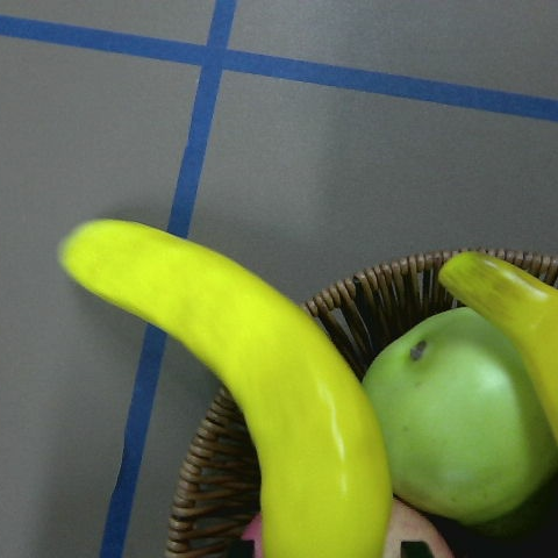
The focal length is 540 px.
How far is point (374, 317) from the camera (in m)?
0.208
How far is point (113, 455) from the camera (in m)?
0.241
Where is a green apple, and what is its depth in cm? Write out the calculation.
Position in the image: (472, 448)
Opposite edges: (416, 325), (496, 517)
Size in pixels = sqrt((496 - 416)^2 + (517 - 325)^2) = 208 px
Actual size ≈ 6.5 cm
Depth = focal length * actual size / size in pixels = 540 * 6.5 / 208 = 16.9 cm
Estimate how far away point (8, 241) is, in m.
0.252
